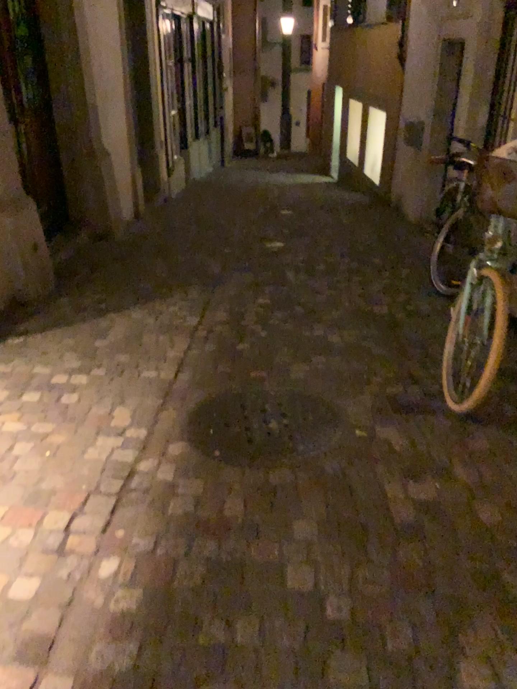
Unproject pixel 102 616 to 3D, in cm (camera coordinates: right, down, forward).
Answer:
(-42, 76, 157)

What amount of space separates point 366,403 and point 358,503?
76cm

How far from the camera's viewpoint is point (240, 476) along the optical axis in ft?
7.07

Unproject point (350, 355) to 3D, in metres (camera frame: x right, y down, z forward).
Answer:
(0.51, 0.10, 3.19)

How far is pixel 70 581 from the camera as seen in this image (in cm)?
168

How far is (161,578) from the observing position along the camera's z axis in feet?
5.56

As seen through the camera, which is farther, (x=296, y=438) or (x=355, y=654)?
(x=296, y=438)

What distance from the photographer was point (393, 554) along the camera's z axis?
5.74ft

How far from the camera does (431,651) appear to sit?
144cm

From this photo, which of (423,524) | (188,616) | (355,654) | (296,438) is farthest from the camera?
(296,438)

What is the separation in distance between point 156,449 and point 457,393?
1406 millimetres

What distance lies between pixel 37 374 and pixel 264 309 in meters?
1.56

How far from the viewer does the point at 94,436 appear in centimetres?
241

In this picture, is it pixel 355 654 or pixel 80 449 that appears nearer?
pixel 355 654

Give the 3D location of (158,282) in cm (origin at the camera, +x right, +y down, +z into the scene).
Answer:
(-76, -42, 448)

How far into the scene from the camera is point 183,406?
268cm

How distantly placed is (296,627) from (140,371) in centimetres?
176

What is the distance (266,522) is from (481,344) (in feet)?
4.73

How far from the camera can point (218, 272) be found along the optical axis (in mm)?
4734

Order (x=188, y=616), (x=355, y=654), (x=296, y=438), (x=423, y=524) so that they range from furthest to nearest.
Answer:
(x=296, y=438) → (x=423, y=524) → (x=188, y=616) → (x=355, y=654)

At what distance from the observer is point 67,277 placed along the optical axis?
4602 millimetres

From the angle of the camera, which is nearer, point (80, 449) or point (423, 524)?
point (423, 524)

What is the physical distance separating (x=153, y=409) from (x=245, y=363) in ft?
2.15
